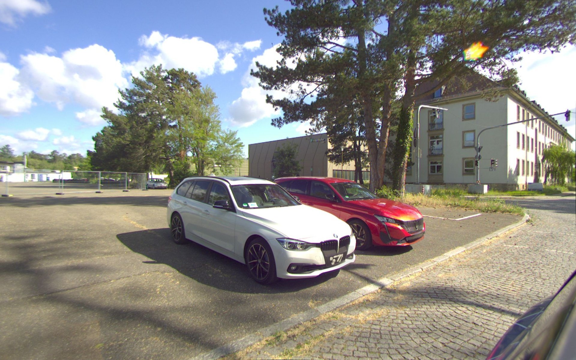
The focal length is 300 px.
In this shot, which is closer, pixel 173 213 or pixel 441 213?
pixel 173 213

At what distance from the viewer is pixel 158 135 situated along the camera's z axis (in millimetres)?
39927

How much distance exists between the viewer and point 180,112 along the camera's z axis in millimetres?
40665

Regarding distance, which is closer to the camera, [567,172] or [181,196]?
[181,196]

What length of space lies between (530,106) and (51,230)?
55210 mm

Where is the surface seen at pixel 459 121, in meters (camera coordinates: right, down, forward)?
(23.39, -7.02, 39.79)

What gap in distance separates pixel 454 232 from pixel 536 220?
5.34 meters

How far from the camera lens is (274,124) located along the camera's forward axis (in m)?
19.0

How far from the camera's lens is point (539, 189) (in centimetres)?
3349

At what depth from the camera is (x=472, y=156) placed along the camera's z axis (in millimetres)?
38644

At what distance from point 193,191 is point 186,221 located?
0.60 metres

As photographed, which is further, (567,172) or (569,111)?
(567,172)

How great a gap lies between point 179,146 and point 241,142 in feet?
28.6

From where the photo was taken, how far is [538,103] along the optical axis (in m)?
50.2

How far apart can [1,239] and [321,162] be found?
54074 mm

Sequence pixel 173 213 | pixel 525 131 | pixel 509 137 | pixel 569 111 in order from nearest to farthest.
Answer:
pixel 173 213
pixel 569 111
pixel 509 137
pixel 525 131

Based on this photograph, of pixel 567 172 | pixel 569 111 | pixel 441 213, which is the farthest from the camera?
pixel 567 172

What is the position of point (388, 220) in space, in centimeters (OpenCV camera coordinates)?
(209, 86, 600)

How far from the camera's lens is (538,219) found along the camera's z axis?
1121 cm

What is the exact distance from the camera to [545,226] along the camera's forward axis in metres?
9.67

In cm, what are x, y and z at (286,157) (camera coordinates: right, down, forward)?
(36, -283, 4661)

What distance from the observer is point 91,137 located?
65295mm

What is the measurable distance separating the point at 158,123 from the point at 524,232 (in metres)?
43.5
